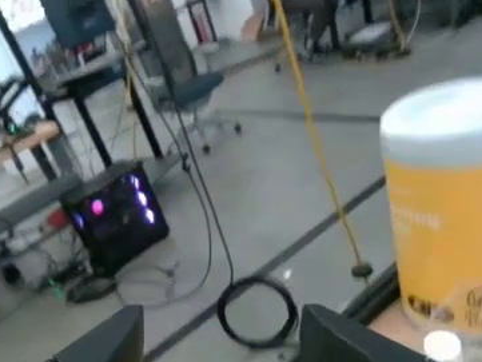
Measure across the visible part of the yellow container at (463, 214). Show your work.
Real size ≈ 21.9 cm
Opposite edges: (461, 79), (461, 334)
Apparent size = 334 − 79 = 255 px
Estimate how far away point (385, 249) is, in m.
1.81
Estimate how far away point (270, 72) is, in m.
4.91
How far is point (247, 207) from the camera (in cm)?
257.2
